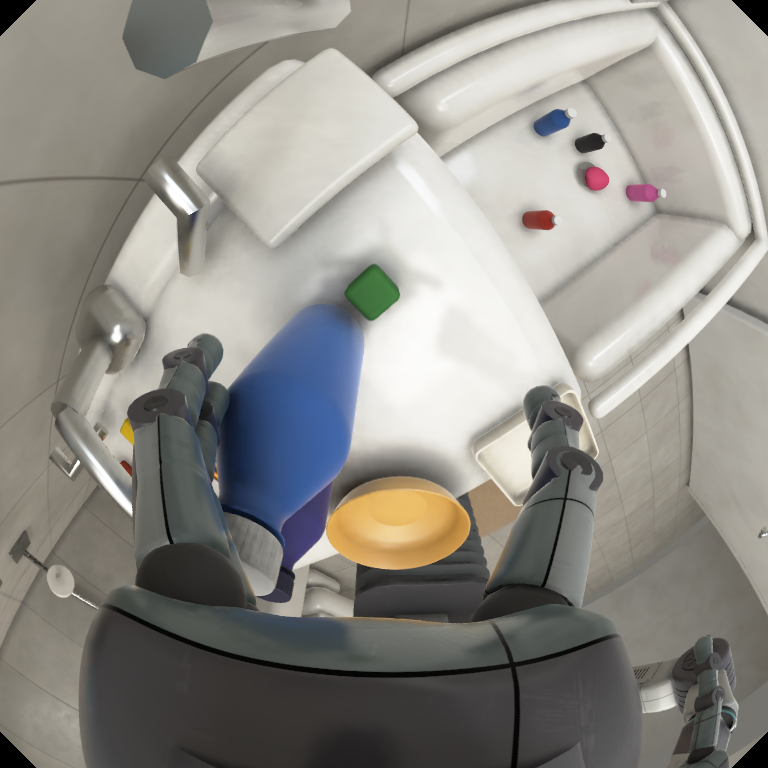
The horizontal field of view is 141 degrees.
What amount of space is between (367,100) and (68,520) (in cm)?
219.0

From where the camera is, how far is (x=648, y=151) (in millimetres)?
585

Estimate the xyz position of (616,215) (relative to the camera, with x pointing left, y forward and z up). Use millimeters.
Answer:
(-859, 808, 622)

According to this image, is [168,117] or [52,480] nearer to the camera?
[168,117]

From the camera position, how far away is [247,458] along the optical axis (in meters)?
0.111

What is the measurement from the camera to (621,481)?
63.06 inches

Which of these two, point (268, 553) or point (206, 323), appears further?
point (206, 323)

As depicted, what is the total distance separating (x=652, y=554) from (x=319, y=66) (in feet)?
14.883

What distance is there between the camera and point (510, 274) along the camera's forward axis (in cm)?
25.6

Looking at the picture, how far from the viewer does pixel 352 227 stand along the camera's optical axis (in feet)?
0.756

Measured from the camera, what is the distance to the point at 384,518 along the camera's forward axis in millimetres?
383

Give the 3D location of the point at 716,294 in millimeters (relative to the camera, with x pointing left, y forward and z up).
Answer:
(-918, 480, 247)

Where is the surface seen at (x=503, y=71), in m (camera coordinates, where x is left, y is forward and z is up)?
(-0.224, 0.342, 0.585)

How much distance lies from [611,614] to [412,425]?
4743 millimetres

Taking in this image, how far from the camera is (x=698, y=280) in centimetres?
53.7

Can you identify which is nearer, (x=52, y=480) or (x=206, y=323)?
(x=206, y=323)

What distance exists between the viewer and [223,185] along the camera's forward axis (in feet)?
0.561

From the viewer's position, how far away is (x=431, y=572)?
0.564 m

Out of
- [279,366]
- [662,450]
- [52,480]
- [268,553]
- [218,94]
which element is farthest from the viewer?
[662,450]

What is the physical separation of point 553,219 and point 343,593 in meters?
2.762

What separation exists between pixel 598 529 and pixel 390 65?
2820 millimetres

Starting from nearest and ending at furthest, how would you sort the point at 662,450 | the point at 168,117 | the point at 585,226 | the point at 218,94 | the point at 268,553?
the point at 268,553 < the point at 168,117 < the point at 218,94 < the point at 585,226 < the point at 662,450

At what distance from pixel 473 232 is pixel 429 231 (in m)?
0.039
